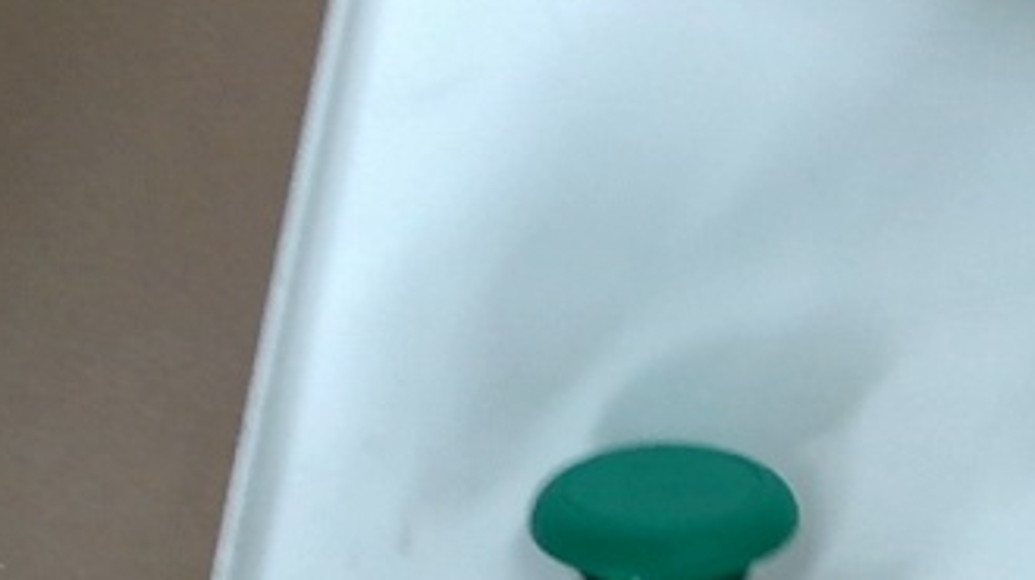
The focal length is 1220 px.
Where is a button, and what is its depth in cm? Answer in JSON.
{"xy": [669, 534], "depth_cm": 17.3}
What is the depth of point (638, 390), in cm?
21.6
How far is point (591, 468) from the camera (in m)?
0.191
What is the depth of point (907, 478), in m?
0.219
